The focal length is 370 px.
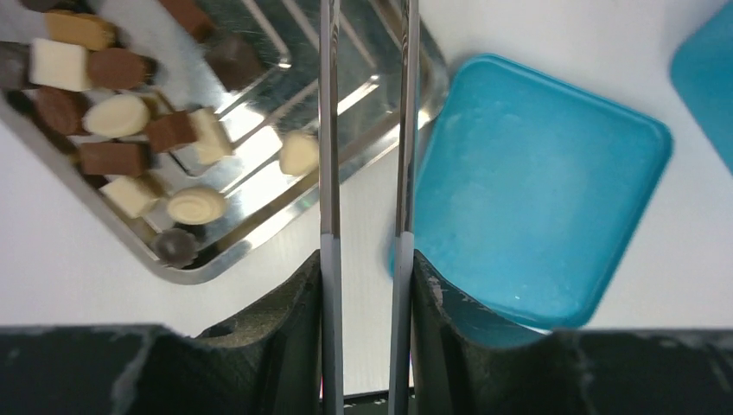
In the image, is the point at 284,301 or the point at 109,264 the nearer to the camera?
the point at 284,301

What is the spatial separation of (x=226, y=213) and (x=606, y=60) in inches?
11.95

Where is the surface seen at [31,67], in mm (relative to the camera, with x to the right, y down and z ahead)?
(-207, -85, 224)

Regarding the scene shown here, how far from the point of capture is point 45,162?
244 mm

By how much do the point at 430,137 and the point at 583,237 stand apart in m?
0.154

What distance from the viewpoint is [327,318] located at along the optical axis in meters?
0.115

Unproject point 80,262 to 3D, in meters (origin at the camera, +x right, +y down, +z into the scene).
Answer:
(-0.216, 0.040, 0.274)

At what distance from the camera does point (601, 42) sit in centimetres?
27.1

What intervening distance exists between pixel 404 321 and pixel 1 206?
308 millimetres

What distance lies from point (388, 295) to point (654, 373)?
0.905ft

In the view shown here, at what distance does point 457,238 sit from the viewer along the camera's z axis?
29.3 cm

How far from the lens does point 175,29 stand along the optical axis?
0.798 feet

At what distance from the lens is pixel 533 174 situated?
288 mm

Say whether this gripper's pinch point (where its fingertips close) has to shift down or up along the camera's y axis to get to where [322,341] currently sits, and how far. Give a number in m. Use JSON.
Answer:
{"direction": "down", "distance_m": 0.020}

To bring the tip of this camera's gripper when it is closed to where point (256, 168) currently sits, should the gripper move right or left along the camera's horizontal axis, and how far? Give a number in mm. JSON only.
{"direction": "left", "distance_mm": 82}

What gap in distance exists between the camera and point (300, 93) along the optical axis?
0.260 m

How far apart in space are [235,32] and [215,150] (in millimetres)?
80

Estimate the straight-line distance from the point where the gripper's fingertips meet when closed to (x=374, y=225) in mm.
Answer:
138

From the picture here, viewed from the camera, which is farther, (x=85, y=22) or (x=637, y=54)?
(x=637, y=54)

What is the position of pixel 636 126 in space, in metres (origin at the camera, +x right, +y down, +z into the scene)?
(0.205, -0.064, 0.287)

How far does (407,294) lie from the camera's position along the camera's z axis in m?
0.118

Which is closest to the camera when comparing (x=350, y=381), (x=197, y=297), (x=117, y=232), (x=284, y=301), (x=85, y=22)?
(x=284, y=301)

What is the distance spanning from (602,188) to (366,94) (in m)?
0.202

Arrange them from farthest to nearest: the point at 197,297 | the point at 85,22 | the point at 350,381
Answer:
the point at 350,381, the point at 197,297, the point at 85,22

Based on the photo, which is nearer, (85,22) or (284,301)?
(284,301)

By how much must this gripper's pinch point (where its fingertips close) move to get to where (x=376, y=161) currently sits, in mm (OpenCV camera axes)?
(5, -54, 126)

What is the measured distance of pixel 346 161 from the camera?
266 mm
